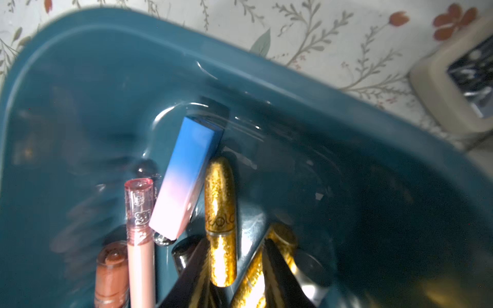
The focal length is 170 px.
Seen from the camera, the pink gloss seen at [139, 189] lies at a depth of 11.0 cm.
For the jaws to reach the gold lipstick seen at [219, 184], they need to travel 1.1 cm left, 2.9 cm up and 1.5 cm forward.
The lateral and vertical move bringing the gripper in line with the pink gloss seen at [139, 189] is 6.4 cm left and 1.8 cm up.
